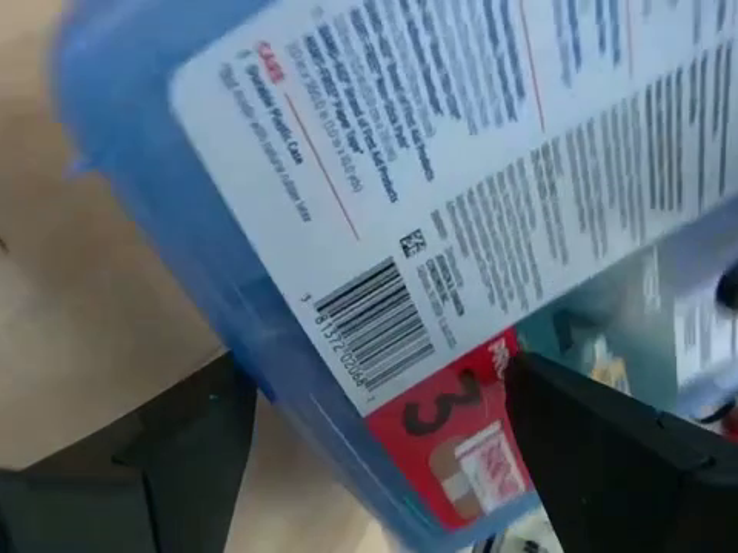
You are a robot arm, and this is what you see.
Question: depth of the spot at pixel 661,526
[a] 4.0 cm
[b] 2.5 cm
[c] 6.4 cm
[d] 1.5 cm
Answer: c

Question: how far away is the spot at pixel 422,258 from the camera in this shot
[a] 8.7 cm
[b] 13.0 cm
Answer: a

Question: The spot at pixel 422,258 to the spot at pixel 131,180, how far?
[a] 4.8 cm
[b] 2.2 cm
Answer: a

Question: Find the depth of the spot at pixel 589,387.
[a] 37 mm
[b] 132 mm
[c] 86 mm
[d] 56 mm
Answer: c

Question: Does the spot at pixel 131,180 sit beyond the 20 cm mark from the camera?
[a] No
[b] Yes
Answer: a

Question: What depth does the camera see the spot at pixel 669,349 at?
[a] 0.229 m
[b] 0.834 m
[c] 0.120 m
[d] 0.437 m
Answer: c

